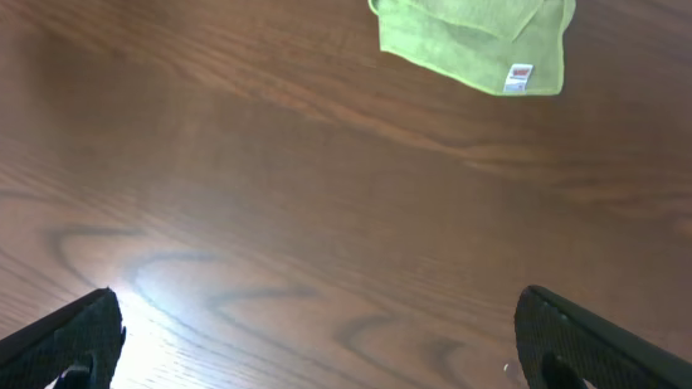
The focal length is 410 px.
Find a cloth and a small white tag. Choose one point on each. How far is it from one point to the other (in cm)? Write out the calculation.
Cloth: pixel (473, 1), depth ≈ 45.9 cm
Small white tag: pixel (519, 76), depth ≈ 45.0 cm
Difference in the image plane ≈ 9.8 cm
Depth difference = 45.9 − 45.0 = 0.9 cm
Total distance = √(difference in the image plane² + depth difference²) = √(9.8² + 0.9²) = 9.8 cm
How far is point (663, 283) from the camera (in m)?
0.42
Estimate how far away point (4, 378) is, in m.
0.06
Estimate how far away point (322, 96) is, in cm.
46.8
